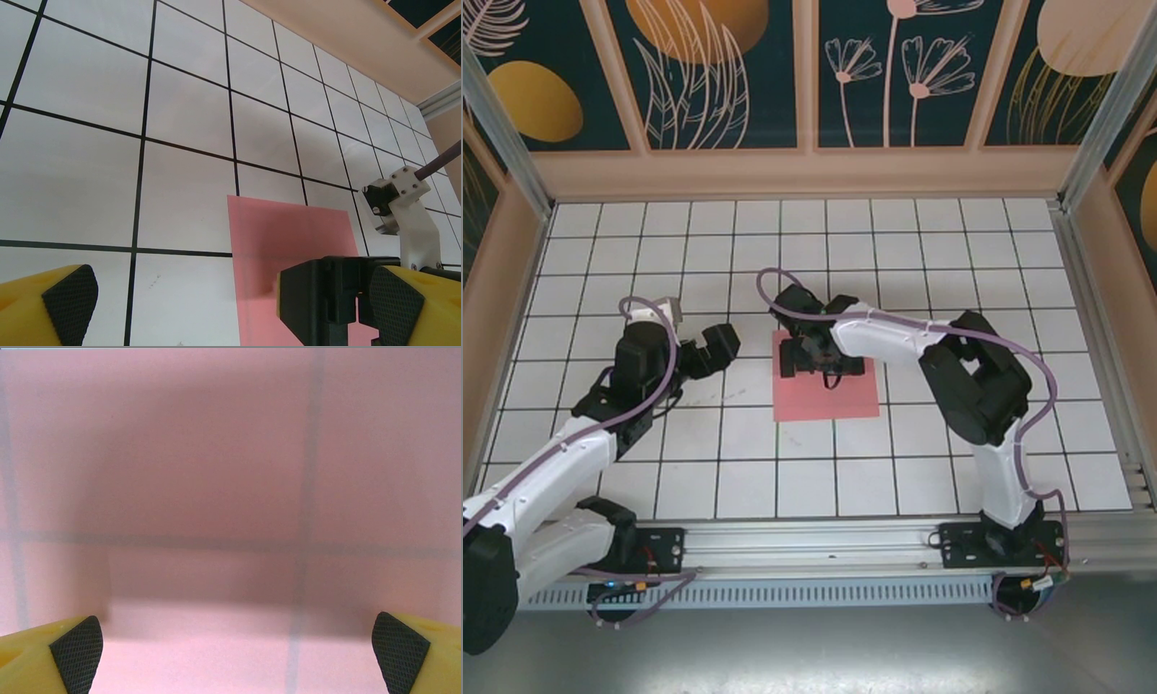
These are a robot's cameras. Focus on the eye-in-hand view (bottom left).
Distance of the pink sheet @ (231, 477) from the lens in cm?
9.2 cm
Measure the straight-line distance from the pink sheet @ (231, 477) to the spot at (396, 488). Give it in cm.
5.4 cm
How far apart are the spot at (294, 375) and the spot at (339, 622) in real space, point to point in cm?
8.4 cm
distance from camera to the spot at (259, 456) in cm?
9.1 cm
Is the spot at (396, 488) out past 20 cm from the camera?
Nope
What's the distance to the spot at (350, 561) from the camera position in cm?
9.7 cm
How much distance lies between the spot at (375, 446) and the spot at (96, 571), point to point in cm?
10.2 cm
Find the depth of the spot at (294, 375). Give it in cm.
8.6 cm
